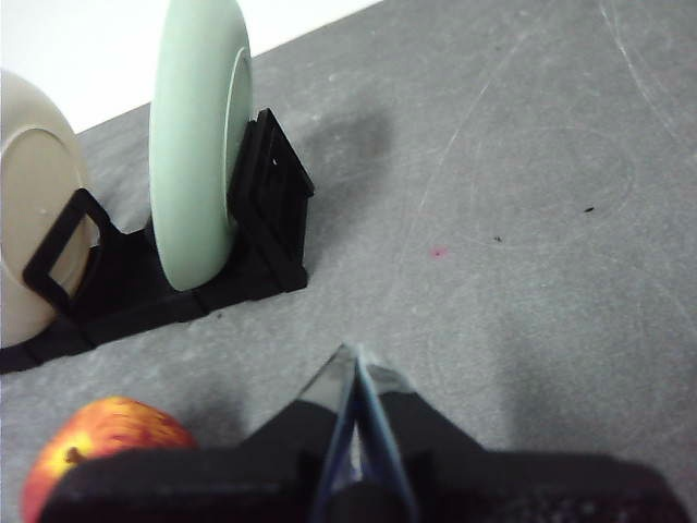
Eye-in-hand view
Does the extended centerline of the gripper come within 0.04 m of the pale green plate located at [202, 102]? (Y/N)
N.
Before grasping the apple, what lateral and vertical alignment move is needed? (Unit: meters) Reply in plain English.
Go 0.11 m to the left and 0.07 m down.
